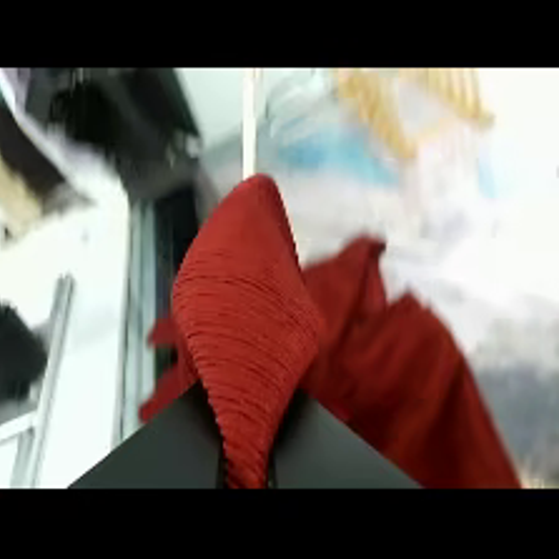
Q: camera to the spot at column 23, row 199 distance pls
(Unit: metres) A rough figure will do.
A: It's 1.09 m away.
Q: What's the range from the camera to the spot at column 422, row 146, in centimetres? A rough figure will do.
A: Around 80 cm.
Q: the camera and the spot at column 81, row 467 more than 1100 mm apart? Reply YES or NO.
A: NO
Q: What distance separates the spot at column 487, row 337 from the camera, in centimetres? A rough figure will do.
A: Somewhere near 49 cm.
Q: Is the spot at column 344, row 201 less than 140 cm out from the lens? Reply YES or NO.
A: YES
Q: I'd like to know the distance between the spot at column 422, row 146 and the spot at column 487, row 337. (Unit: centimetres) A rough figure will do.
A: Best guess: 38 cm.
